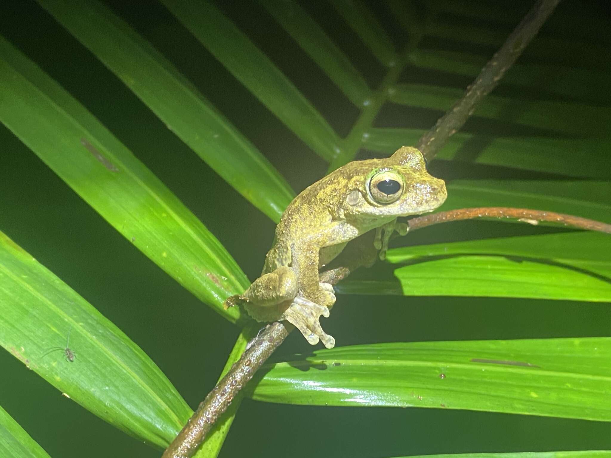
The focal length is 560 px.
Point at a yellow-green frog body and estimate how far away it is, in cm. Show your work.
Location: (332, 233)
Opposite edges: (253, 317), (418, 152)
Apparent size = sqrt((418 - 253)^2 + (317 - 152)^2) = 233 px
Real size: about 5.2 cm
Depth = focal length * real size / apparent size = 560 * 5.2 / 233 = 12.5 cm
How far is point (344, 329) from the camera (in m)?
0.15
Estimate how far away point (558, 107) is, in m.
0.15
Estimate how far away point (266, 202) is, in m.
0.13
